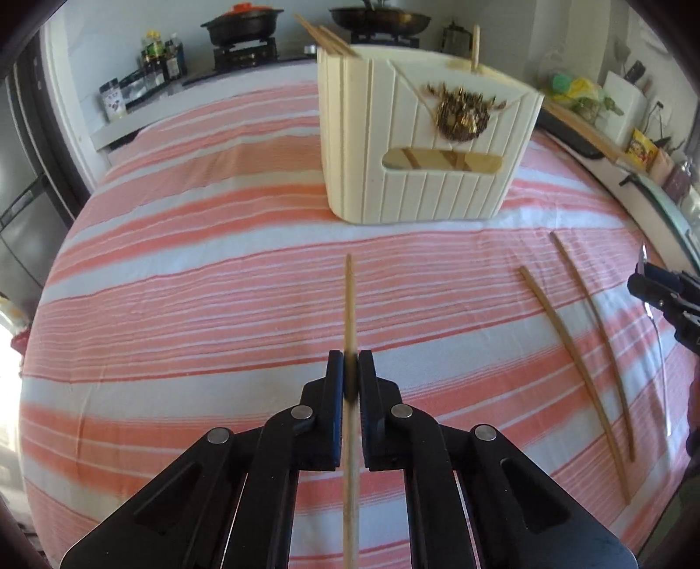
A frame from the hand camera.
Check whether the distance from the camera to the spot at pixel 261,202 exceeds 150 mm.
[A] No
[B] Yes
[B]
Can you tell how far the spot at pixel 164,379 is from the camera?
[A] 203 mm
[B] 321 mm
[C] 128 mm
[C]
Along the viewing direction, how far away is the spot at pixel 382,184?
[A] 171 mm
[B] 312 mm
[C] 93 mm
[A]
